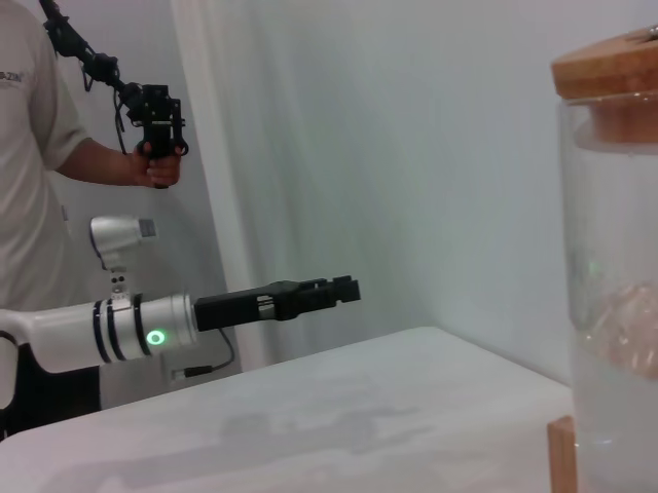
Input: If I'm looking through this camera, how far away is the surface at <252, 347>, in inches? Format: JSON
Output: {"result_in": 62.5}
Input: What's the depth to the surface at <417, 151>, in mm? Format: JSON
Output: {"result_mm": 849}
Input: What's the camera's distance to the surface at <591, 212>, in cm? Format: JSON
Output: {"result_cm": 24.9}
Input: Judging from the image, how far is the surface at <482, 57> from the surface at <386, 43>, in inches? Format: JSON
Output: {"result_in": 8.2}
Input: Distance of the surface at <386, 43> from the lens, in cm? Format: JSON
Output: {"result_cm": 87.1}
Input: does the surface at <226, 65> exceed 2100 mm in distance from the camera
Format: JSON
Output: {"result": false}
